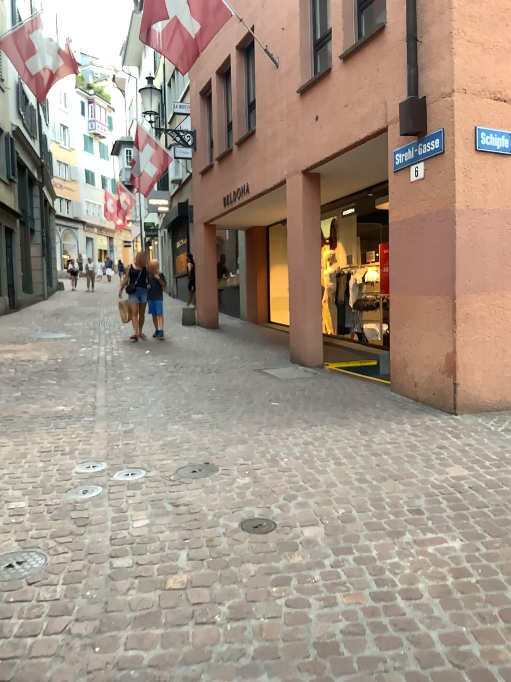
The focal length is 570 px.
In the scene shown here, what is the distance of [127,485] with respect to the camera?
353 cm

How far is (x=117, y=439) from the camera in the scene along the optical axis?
4434 millimetres

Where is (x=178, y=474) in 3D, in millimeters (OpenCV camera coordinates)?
(-493, 911, 3709)

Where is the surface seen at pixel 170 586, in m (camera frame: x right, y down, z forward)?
(-0.35, 1.05, 2.38)

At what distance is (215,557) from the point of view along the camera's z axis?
2621mm

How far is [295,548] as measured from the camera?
8.75 ft

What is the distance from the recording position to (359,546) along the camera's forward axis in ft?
8.77

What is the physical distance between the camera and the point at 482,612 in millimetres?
2125

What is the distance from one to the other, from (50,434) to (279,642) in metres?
3.04

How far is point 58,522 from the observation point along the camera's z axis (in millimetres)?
3006

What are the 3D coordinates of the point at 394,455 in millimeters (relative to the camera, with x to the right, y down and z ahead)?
(968, 846, 3969)

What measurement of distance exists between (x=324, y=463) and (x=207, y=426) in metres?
1.31

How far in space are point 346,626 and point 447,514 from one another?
1153 millimetres

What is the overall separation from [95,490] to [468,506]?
214 cm

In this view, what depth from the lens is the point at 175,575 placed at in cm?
247

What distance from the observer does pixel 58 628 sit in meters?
2.11
